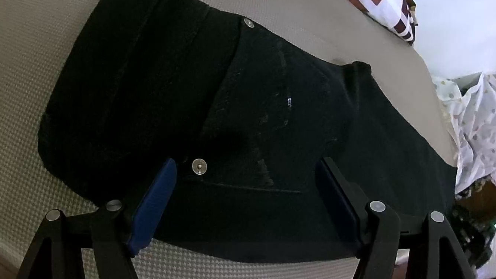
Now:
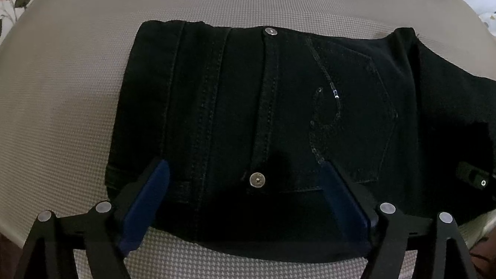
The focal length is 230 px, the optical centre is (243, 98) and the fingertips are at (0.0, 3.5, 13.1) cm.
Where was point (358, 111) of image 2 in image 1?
[303, 125]
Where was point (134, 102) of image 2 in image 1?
[92, 48]
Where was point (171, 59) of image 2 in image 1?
[143, 16]
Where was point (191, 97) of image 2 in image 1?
[150, 62]
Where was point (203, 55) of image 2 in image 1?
[176, 22]
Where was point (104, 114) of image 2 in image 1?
[53, 53]
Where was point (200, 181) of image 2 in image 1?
[141, 154]
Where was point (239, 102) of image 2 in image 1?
[199, 82]
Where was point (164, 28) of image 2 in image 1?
out of view
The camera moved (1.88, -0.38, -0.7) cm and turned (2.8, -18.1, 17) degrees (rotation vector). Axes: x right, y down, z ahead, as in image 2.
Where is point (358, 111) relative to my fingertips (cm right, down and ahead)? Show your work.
Match in image 1: (303, 125)
Lens distortion: too large to triangulate
Depth by eye ~ 16.6 cm
Right of the camera ~ 9.2 cm
Down from the camera ~ 1.0 cm
Offset = (right, down, depth) - fingertips = (9.2, 1.0, 16.6) - (0.0, 3.5, 13.1) = (9.2, -2.5, 3.5) cm
Between the fingers? no
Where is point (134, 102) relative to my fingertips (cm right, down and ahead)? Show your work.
Match in image 1: (92, 48)
Lens distortion: too large to triangulate
Depth by eye ~ 13.8 cm
Right of the camera ~ -7.1 cm
Down from the camera ~ 0.3 cm
Offset = (right, down, depth) - fingertips = (-7.1, 0.3, 13.8) - (0.0, 3.5, 13.1) = (-7.1, -3.2, 0.7) cm
Between the fingers? no
